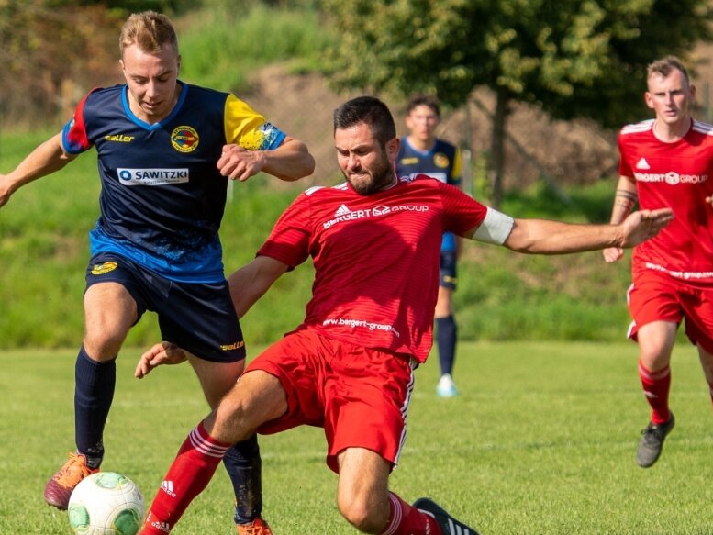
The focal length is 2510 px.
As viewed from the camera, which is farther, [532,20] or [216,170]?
[532,20]

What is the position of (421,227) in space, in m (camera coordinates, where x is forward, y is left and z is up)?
(10.80, -0.28, 0.17)

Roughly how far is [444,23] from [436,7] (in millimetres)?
339

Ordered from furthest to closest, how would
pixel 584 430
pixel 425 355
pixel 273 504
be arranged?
pixel 584 430 → pixel 273 504 → pixel 425 355

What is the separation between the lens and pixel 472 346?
3209cm

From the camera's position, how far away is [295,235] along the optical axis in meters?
11.1

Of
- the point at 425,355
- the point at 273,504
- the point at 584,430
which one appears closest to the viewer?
the point at 425,355

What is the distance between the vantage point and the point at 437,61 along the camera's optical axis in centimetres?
3602

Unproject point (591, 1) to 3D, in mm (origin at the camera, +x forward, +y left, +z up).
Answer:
(34356, -3219, 3646)

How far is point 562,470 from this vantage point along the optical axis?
15102 millimetres

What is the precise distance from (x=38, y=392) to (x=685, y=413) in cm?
708

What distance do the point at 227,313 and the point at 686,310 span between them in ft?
15.1

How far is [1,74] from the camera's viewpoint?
144 ft

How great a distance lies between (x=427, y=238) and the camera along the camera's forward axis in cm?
1080

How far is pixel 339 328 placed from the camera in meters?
10.6

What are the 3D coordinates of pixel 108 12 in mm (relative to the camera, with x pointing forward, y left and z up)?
(48562, 4792, 4935)

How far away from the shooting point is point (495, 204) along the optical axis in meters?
38.2

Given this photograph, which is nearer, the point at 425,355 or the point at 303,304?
the point at 425,355

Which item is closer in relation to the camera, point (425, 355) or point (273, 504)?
point (425, 355)

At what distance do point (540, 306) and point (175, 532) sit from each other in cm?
2306

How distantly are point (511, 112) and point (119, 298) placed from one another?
3015 cm

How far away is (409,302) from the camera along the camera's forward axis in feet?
35.0

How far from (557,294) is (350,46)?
15.8ft
